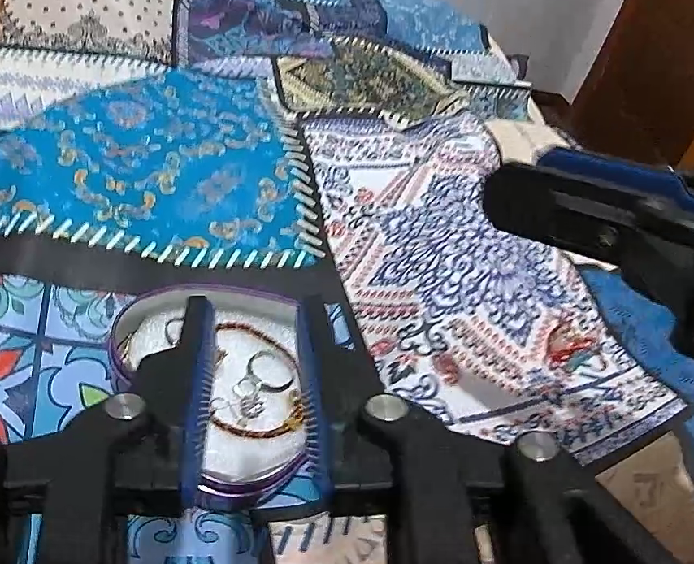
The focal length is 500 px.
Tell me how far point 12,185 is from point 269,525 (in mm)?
228

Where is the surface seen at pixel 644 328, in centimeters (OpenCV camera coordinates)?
(20.4, 4.1, 29.8)

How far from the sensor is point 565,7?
1816mm

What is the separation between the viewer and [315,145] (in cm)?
36.5

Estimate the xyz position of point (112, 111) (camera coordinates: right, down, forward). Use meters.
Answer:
(-0.164, -0.117, 0.308)

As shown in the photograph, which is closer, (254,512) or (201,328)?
(201,328)

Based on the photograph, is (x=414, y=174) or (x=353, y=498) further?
(x=414, y=174)

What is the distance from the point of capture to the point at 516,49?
6.315ft

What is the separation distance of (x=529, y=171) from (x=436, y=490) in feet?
0.271

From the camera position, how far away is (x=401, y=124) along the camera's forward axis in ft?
1.431

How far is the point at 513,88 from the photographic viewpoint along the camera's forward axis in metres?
0.674

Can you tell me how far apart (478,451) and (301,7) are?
2.460ft

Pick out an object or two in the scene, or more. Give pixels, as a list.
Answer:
- red-brown beaded bracelet [258,427]

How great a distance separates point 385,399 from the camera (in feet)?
0.293

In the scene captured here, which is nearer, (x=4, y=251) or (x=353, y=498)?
(x=353, y=498)

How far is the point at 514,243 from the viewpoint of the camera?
0.307 meters

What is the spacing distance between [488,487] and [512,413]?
0.164 meters

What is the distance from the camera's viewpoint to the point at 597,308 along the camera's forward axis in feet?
0.982
